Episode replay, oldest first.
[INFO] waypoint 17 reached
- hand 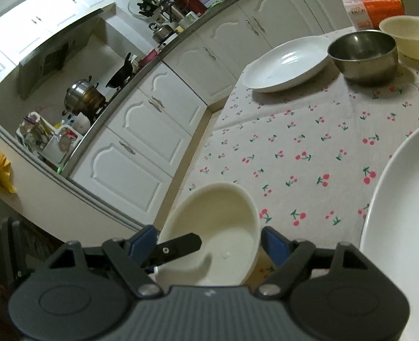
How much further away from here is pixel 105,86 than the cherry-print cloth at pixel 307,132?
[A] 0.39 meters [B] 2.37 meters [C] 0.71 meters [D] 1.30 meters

D

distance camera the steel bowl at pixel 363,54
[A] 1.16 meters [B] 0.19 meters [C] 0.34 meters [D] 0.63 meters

B

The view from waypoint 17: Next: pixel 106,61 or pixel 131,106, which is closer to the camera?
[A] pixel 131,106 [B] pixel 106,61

A

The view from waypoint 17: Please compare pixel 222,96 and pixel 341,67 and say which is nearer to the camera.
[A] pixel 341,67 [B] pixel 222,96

A

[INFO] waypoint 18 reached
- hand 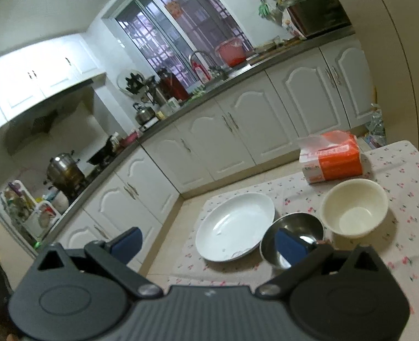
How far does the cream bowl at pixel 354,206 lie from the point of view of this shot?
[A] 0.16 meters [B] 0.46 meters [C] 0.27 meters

C

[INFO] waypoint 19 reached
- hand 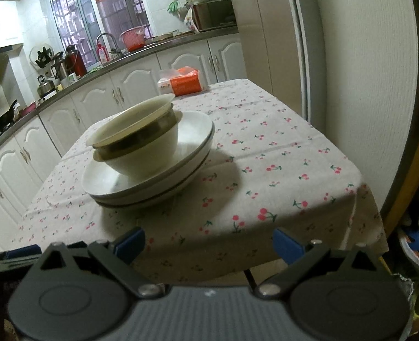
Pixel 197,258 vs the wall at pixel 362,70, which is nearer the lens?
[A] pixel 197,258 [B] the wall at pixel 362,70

A

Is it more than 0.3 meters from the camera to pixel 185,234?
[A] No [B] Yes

A

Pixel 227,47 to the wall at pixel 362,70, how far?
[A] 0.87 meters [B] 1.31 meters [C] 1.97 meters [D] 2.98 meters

B

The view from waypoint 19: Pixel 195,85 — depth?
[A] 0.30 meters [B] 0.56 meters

B

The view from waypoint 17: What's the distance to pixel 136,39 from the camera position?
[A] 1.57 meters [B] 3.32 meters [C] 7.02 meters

A

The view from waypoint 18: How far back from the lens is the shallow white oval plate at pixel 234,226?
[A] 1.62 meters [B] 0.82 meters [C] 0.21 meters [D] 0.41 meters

D

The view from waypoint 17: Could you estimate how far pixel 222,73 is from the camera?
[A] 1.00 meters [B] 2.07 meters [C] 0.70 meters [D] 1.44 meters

D

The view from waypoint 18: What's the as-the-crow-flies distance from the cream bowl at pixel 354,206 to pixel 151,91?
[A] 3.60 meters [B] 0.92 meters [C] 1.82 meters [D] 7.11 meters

C

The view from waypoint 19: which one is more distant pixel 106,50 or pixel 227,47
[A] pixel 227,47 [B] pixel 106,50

B

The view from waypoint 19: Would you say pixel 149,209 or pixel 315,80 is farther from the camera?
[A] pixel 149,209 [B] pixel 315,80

B

